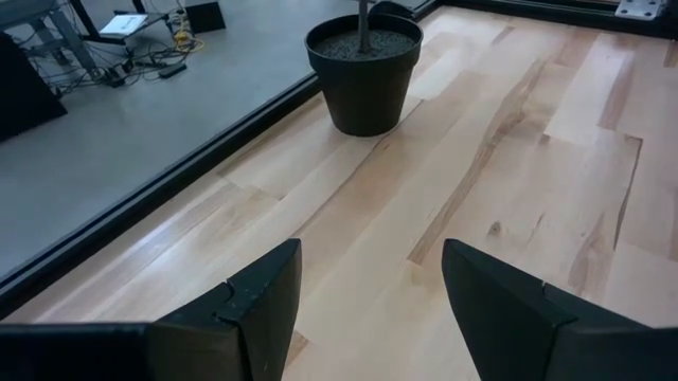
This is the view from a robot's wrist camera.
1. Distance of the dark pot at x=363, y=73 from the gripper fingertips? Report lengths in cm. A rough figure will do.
about 25 cm
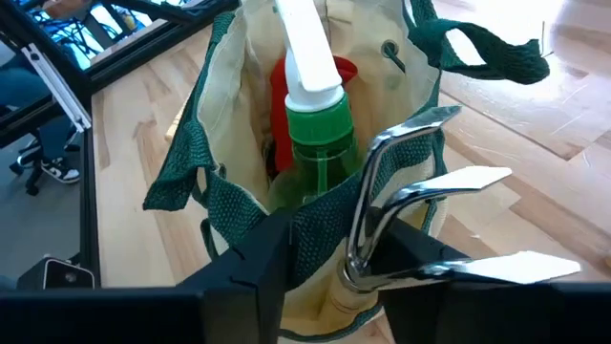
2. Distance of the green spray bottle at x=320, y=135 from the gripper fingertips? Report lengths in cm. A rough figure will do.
about 3 cm
